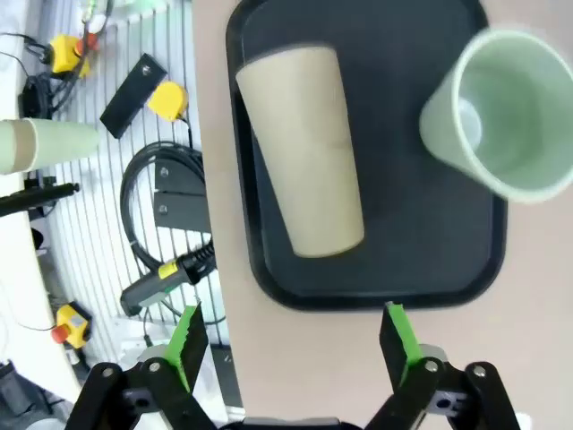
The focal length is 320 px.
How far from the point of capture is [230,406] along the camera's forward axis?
587mm

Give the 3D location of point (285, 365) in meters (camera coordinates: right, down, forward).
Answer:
(-0.006, 0.173, 0.373)

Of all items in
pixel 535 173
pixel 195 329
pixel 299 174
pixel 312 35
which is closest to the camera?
pixel 195 329

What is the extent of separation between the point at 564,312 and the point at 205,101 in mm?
484

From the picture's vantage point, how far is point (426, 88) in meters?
0.268

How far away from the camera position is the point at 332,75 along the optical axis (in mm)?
227

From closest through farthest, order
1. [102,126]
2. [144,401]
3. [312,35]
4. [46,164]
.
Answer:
[144,401], [312,35], [46,164], [102,126]

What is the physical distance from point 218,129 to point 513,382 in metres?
0.475

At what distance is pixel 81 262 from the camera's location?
23.61 inches

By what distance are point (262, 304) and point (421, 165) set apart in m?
0.224

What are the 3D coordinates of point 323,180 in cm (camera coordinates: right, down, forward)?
(2.5, -3.3, 24.1)

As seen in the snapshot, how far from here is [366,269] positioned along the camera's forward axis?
1.052 ft

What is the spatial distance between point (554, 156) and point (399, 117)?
16.2 cm

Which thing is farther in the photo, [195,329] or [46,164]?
[46,164]

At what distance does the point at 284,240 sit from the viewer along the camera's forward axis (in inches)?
13.12

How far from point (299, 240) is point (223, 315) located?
343mm

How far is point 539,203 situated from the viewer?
0.876 ft

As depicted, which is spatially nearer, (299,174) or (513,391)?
(299,174)

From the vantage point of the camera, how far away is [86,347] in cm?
66.6

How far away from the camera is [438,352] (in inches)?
4.02

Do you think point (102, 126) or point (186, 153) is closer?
point (186, 153)

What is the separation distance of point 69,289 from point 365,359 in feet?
2.207

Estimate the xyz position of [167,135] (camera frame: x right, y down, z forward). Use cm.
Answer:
(-19.9, -14.5, 49.1)
